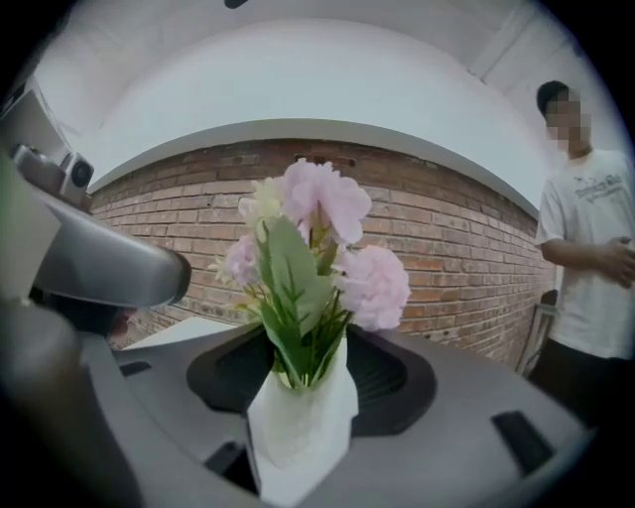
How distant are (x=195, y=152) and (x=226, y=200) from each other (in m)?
0.340

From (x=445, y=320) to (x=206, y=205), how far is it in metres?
1.050

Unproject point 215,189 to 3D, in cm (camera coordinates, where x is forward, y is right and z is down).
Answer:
(49.0, -36.7, -24.6)

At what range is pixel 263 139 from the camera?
449mm

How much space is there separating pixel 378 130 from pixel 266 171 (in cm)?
39.7

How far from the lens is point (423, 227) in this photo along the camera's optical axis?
47.4 centimetres

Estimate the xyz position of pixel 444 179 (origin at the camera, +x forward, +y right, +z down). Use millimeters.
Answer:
(476, 560, -316)

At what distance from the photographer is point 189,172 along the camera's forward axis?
1.624 ft

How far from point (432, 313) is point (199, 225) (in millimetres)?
945

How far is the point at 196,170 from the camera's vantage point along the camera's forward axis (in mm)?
494

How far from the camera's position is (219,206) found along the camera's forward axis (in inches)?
19.17

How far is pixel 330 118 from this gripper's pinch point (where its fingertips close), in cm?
51.3

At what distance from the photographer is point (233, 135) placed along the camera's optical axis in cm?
41.0

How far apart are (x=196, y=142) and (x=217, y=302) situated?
614 millimetres

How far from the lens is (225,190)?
488 mm

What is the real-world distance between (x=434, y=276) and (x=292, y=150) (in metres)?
0.706

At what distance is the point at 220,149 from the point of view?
0.494 metres

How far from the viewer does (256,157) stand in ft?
1.609

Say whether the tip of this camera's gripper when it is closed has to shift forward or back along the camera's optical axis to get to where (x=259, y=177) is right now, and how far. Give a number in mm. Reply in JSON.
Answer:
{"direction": "forward", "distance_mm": 381}

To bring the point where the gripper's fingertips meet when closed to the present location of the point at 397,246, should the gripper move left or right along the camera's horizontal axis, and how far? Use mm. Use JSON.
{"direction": "right", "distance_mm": 299}

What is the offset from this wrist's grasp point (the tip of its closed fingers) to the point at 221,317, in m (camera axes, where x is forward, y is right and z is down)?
(0.369, -0.322, 0.180)

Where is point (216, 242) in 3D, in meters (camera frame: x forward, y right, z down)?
(0.482, -0.339, -0.038)
